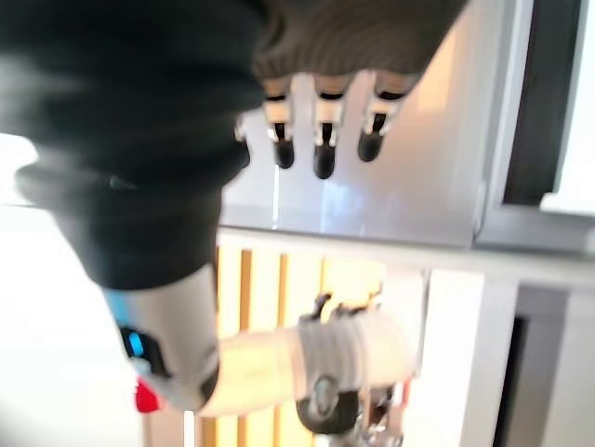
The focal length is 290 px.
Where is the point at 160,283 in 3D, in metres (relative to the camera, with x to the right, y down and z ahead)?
(-0.031, 0.011, 0.073)

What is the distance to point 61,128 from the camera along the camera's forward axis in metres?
0.051

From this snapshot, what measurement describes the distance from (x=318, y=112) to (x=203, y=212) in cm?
10.8

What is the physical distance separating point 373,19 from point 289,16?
2.1 centimetres

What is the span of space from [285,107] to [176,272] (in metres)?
0.105

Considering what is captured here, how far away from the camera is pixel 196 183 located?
6.2cm

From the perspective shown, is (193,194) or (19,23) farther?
(193,194)

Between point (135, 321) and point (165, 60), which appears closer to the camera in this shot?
point (165, 60)

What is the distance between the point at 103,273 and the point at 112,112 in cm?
3.9

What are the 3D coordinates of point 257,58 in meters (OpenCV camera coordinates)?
(-0.006, -0.042, 0.069)

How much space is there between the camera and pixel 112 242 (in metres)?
0.064

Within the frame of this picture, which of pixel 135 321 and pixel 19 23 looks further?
pixel 135 321

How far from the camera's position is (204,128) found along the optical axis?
0.191 feet

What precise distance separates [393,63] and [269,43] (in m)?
0.038

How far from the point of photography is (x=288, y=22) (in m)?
0.062

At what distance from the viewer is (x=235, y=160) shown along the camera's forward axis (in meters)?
0.067

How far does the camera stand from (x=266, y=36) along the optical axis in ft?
0.204

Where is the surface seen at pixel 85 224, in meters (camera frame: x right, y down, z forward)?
(-0.041, -0.003, 0.061)

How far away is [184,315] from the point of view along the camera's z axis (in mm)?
81

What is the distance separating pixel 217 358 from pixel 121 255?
0.189 feet

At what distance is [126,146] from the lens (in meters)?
0.054
